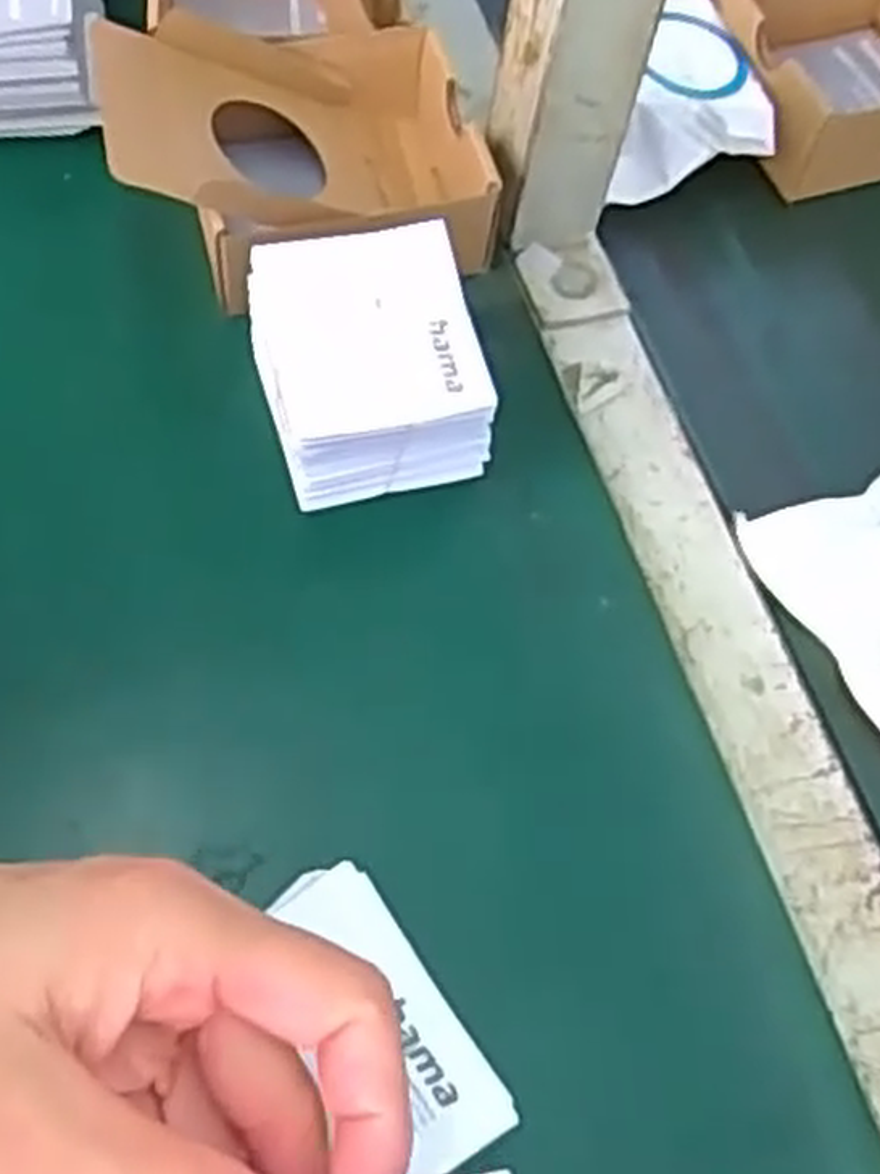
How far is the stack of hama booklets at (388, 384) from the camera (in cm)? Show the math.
Endpoints: (345, 233), (399, 493)
Real size ≈ 9.7 cm
Size in the image = √((399 − 345)² + (493 − 233)²) = 266 px
Focal length ≈ 1240 px
Distance = focal length × real size / size in the image = 1240 × 9.7 / 266 = 45.2 cm
